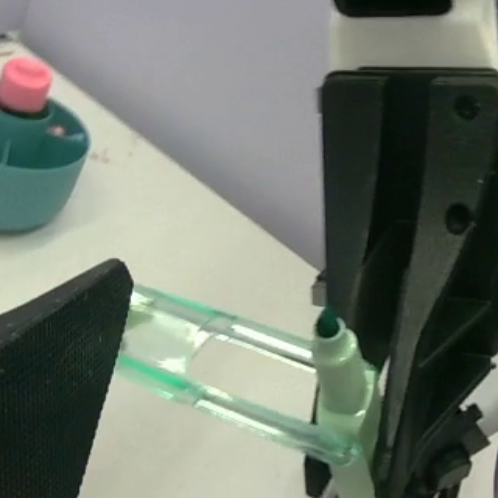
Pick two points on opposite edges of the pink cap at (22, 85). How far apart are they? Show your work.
True size ≈ 5.1 cm
Edge pixels: (16, 111), (30, 58)
Size in pixels = sqrt((30 - 16)^2 + (111 - 58)^2) = 55 px
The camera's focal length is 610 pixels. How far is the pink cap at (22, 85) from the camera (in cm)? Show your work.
Distance = focal length * true size / size in pixels = 610 * 5.1 / 55 = 56.6 cm
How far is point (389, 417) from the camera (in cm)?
15.6
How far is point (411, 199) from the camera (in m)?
0.190
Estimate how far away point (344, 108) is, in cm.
19.0
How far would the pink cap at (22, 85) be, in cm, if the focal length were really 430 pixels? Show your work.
Distance = focal length * true size / size in pixels = 430 * 5.1 / 55 = 39.9 cm
